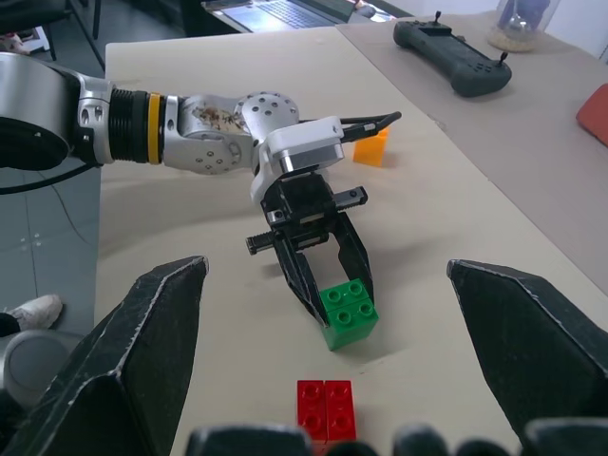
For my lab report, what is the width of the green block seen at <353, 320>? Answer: Approx. 4.0 centimetres
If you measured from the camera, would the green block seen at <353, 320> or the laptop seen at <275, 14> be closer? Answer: The green block
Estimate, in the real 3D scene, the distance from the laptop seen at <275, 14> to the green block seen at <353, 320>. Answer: Approx. 116.6 centimetres
